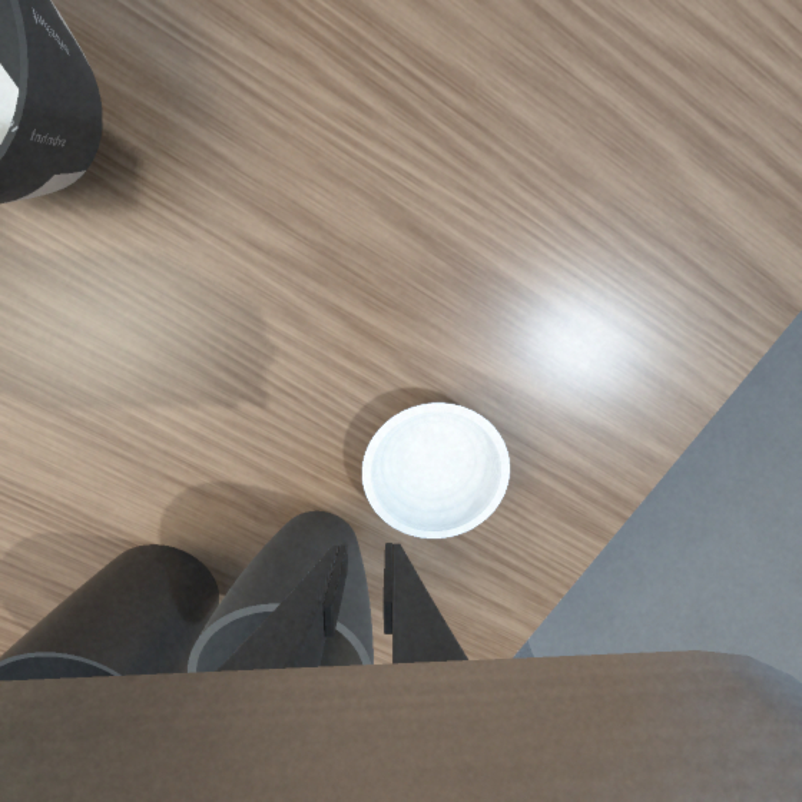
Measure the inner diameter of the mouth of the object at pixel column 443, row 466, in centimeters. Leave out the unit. 7.6
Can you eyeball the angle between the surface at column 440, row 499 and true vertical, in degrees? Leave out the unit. 48
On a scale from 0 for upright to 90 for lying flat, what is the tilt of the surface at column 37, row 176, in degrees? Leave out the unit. 13
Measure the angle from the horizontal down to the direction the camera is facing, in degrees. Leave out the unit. 74
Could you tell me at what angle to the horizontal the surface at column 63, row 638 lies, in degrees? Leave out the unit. 89
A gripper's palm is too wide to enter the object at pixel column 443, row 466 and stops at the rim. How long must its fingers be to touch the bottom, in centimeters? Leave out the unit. 2.1
